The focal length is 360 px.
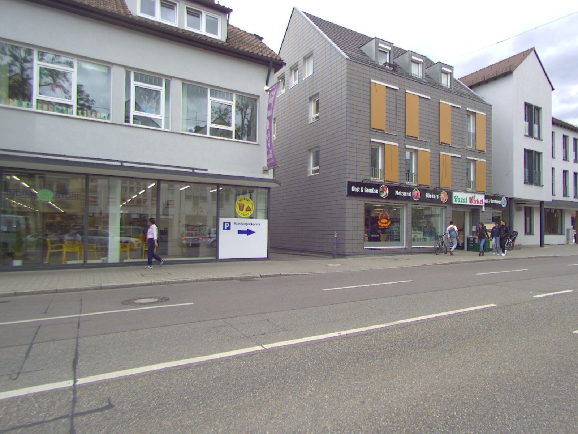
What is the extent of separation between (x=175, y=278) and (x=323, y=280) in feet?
12.9

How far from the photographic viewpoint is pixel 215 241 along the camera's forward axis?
546 inches

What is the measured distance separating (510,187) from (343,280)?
66.5 feet

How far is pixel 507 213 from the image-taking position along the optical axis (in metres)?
24.1

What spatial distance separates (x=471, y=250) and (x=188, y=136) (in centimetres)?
1610

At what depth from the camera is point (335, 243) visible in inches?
669

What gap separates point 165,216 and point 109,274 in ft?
24.6

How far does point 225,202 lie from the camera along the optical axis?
720 inches

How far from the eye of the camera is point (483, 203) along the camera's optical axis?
21.9 metres

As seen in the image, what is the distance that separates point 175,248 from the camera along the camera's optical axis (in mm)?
17005

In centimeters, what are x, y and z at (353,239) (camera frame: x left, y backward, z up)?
(-304, -1677, -105)

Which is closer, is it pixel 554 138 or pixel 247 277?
pixel 247 277

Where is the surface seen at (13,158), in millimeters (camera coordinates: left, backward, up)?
(7538, -9958, 1524)

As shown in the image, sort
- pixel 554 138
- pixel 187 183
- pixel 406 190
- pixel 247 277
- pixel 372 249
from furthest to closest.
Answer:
pixel 554 138 > pixel 406 190 > pixel 372 249 > pixel 187 183 > pixel 247 277

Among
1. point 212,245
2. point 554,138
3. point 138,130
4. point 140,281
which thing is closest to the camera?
point 140,281

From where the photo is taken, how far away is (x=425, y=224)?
2089cm

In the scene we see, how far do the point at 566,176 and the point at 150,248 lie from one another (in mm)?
37471

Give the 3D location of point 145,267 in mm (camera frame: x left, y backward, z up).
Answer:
(4496, -11277, -1537)

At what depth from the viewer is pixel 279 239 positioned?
22012 millimetres

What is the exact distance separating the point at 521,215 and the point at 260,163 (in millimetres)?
25109

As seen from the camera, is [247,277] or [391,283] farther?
[247,277]

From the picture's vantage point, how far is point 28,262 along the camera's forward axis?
1097cm
